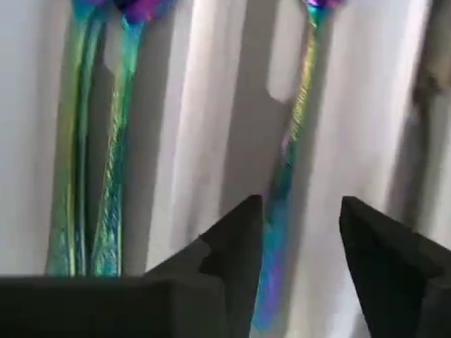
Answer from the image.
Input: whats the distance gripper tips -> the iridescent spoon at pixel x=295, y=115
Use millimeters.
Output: Something like 34 millimeters.
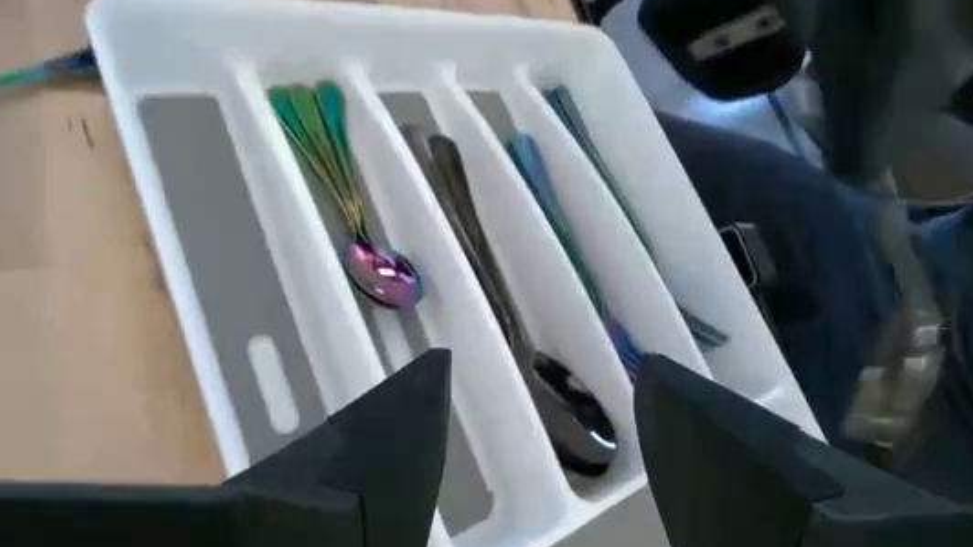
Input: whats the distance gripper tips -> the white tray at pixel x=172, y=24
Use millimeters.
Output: Something like 245 millimeters.
